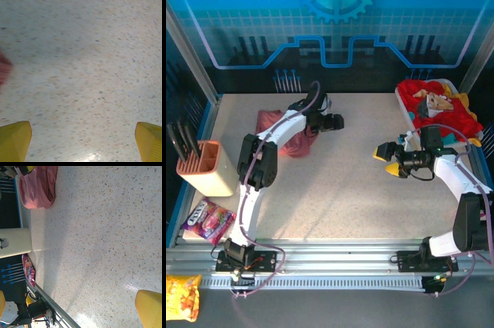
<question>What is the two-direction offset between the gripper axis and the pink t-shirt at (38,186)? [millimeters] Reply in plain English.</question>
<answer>80 mm to the left and 65 mm up in the gripper frame.</answer>
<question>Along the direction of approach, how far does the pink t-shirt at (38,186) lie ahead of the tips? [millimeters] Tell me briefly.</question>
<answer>Looks like 319 mm.</answer>
